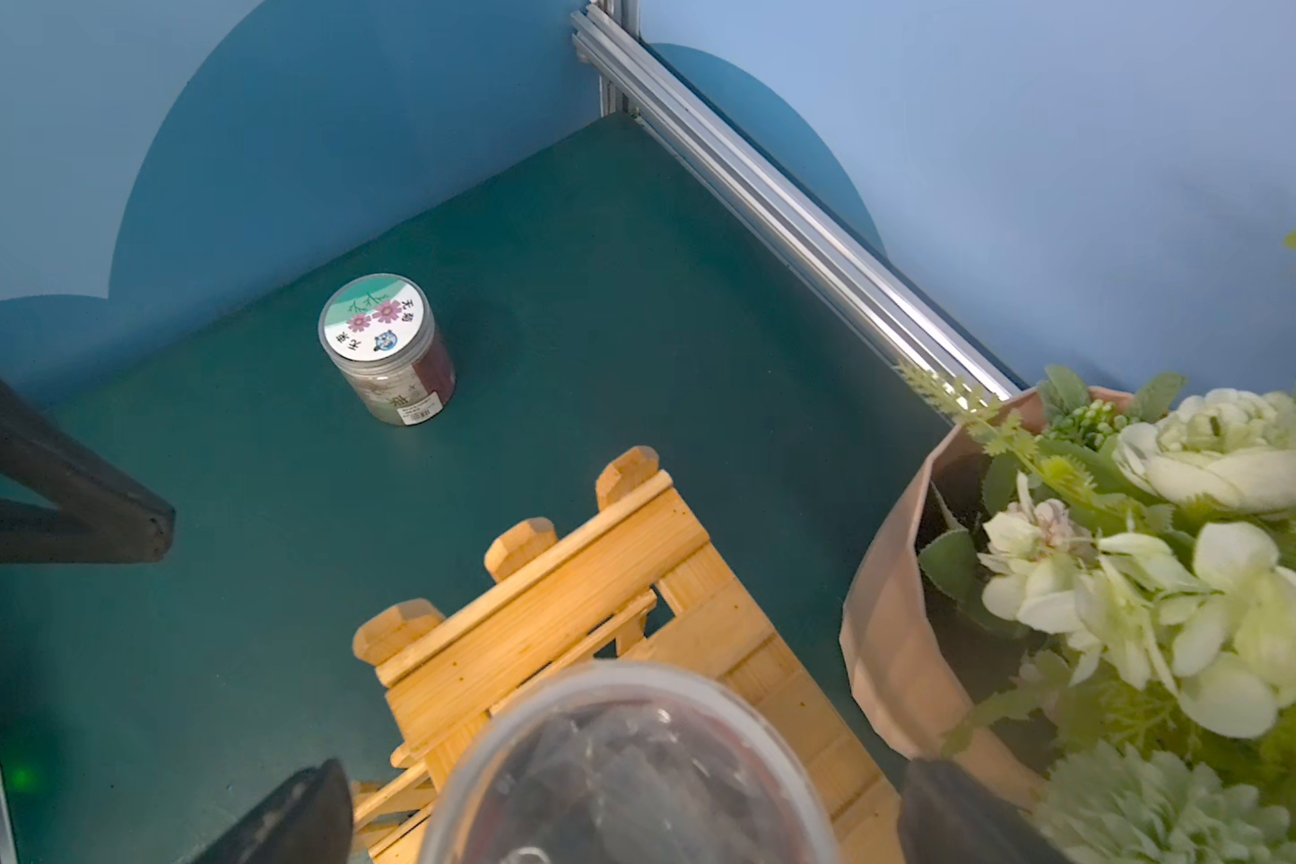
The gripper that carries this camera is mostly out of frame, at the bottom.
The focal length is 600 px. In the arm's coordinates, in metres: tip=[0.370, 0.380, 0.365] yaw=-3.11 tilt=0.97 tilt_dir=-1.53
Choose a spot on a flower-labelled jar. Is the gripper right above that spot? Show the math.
Flower-labelled jar: pixel (380, 340)
Going straight down, the gripper lands at: (625, 821)
Offset right in the image ≈ -0.185 m
Offset up in the image ≈ 0.294 m
Image right, in the arm's axes = (cos(yaw), sin(yaw)) = (cos(-3.11), sin(-3.11)) = (-1.000, -0.032)
Image up, in the arm's axes = (-sin(yaw), cos(yaw)) = (0.032, -1.000)
Move = offset right × image right + offset up × image up = -0.185 × (-1.000, -0.032) + 0.294 × (0.032, -1.000) = (0.194, -0.288) m
Goal = tip + move = (0.370, 0.380) + (0.194, -0.288) = (0.564, 0.092) m
Distance to move = √(0.194² + (-0.288)²) = 0.347 m
Lined up (within 0.02 m)? 0.347 ≥ 0.02, so no
